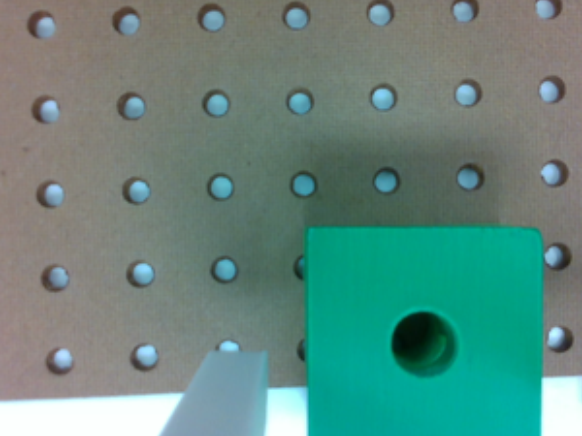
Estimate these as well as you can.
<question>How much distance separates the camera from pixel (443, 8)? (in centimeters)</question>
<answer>approx. 17.5 cm</answer>
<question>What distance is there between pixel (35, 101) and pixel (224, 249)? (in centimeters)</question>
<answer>approx. 6.9 cm</answer>
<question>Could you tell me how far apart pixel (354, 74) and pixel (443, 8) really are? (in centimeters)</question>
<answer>approx. 3.2 cm</answer>
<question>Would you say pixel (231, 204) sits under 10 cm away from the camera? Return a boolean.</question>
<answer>false</answer>
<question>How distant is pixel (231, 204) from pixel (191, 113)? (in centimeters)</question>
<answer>approx. 2.9 cm</answer>
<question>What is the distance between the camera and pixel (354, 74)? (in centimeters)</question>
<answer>approx. 17.5 cm</answer>
